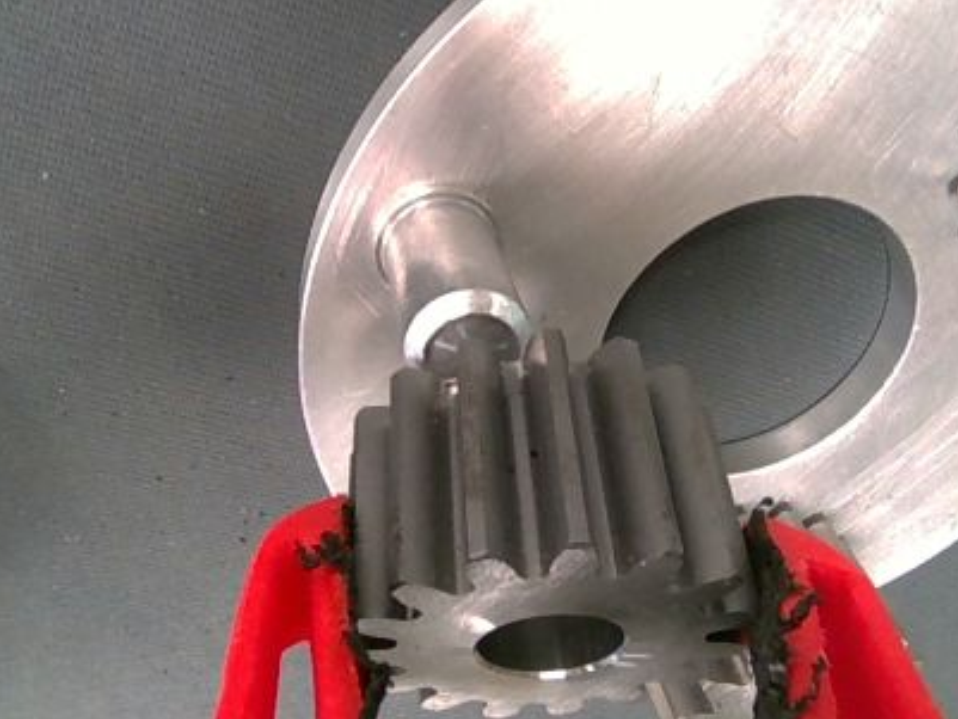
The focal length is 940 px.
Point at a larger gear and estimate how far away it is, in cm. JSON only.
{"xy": [555, 562], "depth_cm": 7.9}
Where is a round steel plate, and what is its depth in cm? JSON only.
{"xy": [734, 37], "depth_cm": 11.4}
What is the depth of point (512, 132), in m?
0.117
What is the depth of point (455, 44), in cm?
11.0
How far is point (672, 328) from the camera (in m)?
0.146
